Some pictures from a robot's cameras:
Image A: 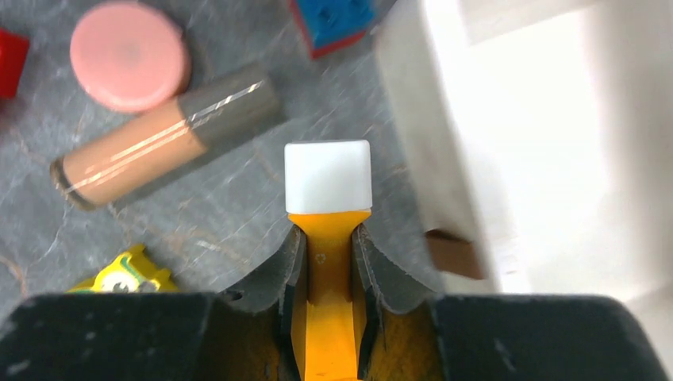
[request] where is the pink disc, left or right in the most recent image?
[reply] left
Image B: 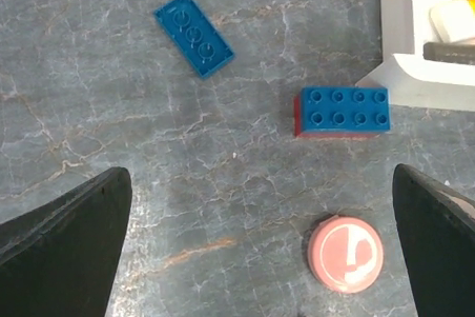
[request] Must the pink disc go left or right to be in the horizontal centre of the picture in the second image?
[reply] left
